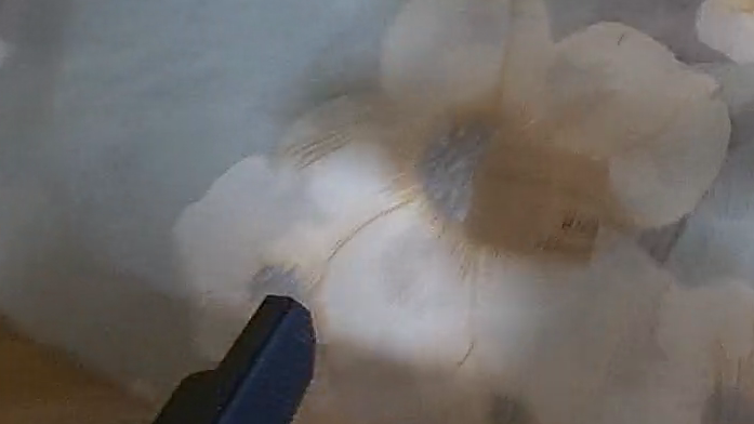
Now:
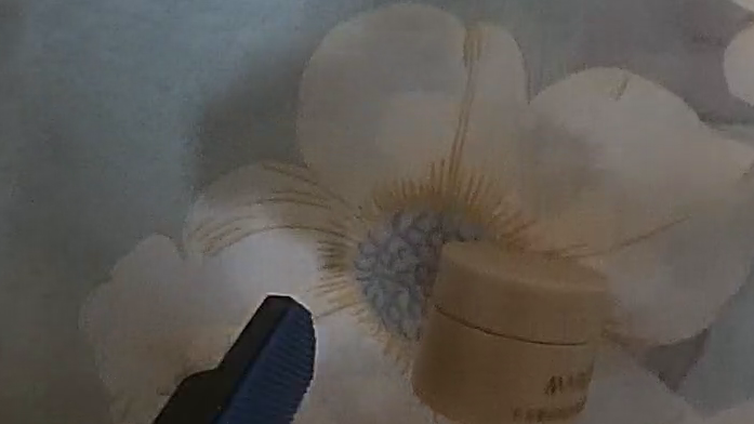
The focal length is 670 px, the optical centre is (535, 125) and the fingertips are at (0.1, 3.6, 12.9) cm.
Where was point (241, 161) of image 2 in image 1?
[331, 96]
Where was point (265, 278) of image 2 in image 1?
[342, 184]
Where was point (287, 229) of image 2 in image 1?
[365, 145]
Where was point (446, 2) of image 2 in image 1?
out of view
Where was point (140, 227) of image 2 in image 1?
[237, 151]
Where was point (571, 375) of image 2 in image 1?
[578, 255]
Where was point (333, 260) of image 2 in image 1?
[401, 166]
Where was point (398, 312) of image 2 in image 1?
[450, 204]
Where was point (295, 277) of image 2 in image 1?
[368, 181]
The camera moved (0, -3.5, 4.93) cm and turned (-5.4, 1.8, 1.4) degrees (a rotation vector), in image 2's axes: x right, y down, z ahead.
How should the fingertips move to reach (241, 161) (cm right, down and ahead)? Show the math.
Match in image 1: (331, 96)
Lens distortion: noticeable, but triangulation still works here
With the camera's turn undone = (331, 96) rotated by (5.4, -1.8, -1.4) degrees = (305, 37)
Parallax in y = 37 - 161 = -124 px
Pixels from centre = 37 - 125 = -88 px
Depth = (focal length · move down - pixels from centre · move ahead) / parallax = (670 · (-3.5) - (-88) · 4.93) / (-124) = (-2345 - (-433.84)) / (-124) = -1911.16 / (-124) = 15.4 cm
Right of the camera ≈ -7.2 cm
Down from the camera ≈ 0.9 cm
From the fingertips = (right, down, depth) - fingertips = (-7.2, 0.9, 15.4) - (0.1, 3.6, 12.9) = (-7.3, -2.7, 2.5) cm
Between the fingers? no
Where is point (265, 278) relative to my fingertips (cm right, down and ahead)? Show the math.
Match in image 1: (342, 184)
Lens distortion: noticeable, but triangulation still works here
With the camera's turn undone = (342, 184) rotated by (5.4, -1.8, -1.4) degrees = (321, 126)
Parallax in y = 126 - 278 = -152 px
Pixels from centre = 126 - 125 = 1 px
Depth = (focal length · move down - pixels from centre · move ahead) / parallax = (670 · (-3.5) - 1 · 4.93) / (-152) = (-2345 - 4.93) / (-152) = -2349.93 / (-152) = 15.5 cm
Right of the camera ≈ -6.7 cm
Down from the camera ≈ 3.8 cm
From the fingertips = (right, down, depth) - fingertips = (-6.7, 3.8, 15.5) - (0.1, 3.6, 12.9) = (-6.8, 0.2, 2.6) cm
Between the fingers? no
